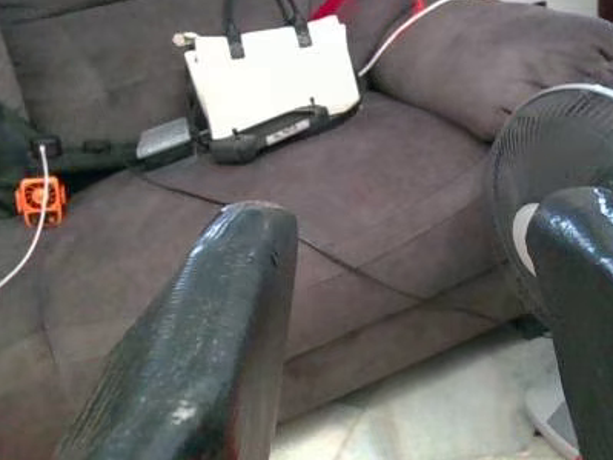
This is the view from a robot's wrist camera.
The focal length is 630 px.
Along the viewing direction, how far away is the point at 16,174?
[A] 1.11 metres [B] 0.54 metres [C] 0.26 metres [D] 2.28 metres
A
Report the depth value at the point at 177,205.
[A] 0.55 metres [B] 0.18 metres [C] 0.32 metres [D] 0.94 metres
D
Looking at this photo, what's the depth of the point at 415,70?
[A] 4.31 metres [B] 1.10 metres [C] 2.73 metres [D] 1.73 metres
B
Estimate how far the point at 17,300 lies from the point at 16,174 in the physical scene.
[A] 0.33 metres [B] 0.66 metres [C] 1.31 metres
A
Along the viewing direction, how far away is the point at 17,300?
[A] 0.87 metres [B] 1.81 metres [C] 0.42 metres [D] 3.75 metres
A
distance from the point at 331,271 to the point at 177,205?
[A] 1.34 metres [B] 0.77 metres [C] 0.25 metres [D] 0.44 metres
C
